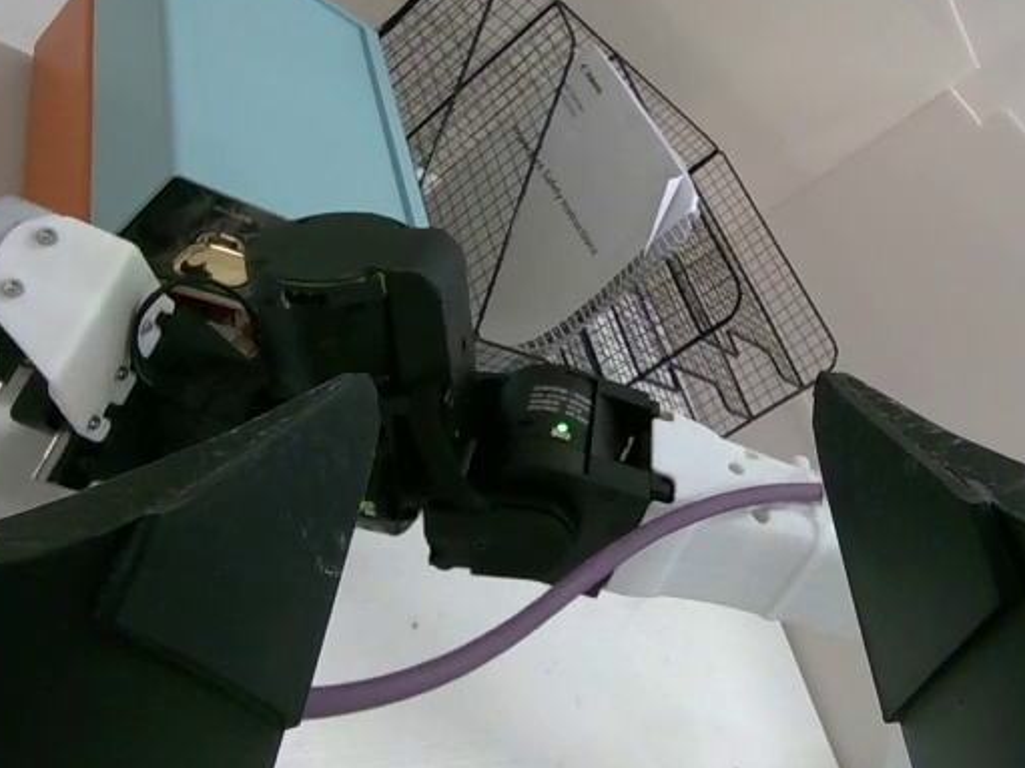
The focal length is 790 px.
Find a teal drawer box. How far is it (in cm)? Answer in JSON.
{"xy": [241, 91], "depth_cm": 40.7}
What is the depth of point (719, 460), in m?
0.314
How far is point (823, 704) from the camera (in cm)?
86.8
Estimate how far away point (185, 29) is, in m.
0.396
